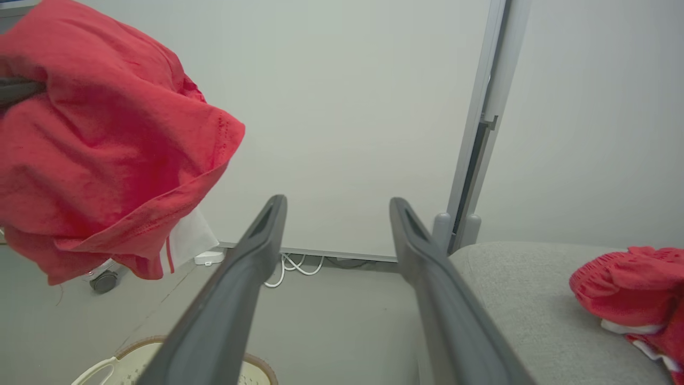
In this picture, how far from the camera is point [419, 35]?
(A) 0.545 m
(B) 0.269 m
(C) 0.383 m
A
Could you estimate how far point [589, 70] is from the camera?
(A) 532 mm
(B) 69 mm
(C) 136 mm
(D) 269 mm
A
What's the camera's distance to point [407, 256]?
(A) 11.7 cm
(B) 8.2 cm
B
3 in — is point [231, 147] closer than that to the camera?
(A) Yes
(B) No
B
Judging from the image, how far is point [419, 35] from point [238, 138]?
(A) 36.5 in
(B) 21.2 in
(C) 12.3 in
B
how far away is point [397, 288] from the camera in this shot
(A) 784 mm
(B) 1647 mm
A
